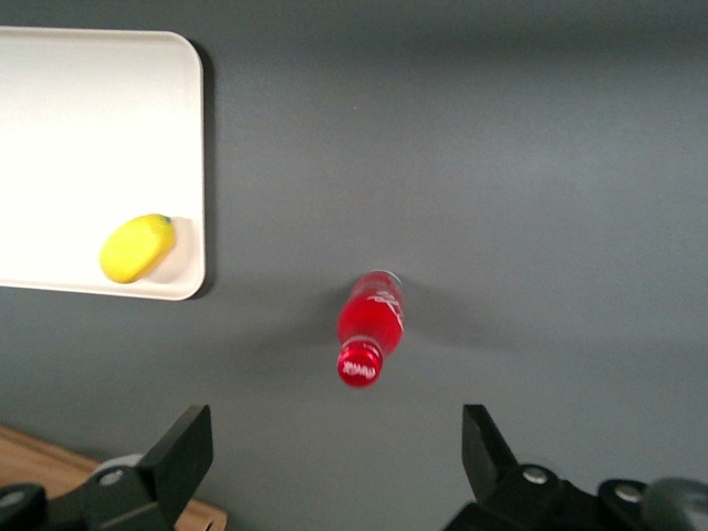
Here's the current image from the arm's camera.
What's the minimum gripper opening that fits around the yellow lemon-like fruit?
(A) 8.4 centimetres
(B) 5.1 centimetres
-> (B)
